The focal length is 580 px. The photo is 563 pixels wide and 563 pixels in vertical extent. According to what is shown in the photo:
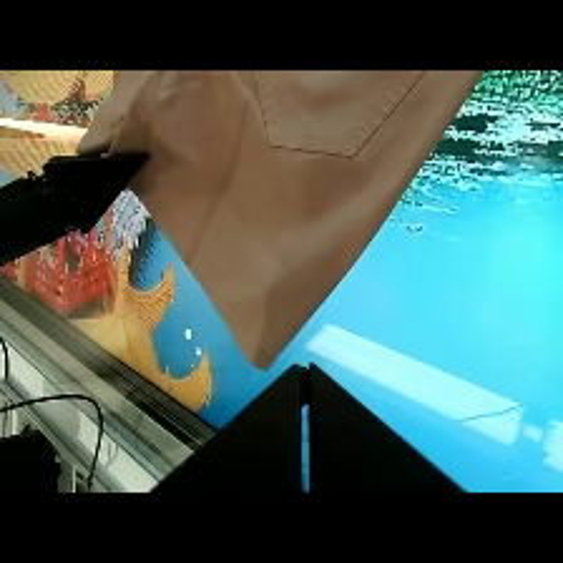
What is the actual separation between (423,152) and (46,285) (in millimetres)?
496

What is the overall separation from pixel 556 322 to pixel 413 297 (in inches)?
3.10

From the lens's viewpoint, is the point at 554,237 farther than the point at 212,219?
No

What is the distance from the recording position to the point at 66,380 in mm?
659

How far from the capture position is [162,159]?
1.426 ft

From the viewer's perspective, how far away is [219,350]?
475 millimetres

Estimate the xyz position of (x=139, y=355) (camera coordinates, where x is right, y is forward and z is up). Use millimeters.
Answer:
(-102, 560, -42)

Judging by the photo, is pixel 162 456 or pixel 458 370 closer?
pixel 458 370

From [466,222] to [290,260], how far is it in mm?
108

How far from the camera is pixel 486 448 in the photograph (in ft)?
1.066

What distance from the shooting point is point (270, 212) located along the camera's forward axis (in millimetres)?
381

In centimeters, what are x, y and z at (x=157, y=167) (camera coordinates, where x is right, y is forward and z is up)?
(-6.7, 43.9, 11.1)

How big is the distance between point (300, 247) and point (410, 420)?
128 millimetres

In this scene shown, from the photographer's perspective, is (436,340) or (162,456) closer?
(436,340)

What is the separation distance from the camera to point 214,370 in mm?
484

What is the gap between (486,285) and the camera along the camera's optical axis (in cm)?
31.3

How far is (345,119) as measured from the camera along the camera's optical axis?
331 millimetres

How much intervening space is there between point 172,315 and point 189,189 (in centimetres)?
12.9

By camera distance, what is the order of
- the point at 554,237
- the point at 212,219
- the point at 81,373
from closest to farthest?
the point at 554,237 → the point at 212,219 → the point at 81,373

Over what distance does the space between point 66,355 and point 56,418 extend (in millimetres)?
87

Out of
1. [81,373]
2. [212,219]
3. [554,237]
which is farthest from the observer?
[81,373]

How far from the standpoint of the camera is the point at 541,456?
0.305 meters

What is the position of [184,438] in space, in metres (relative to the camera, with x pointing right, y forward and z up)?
(-0.054, 0.520, -0.114)
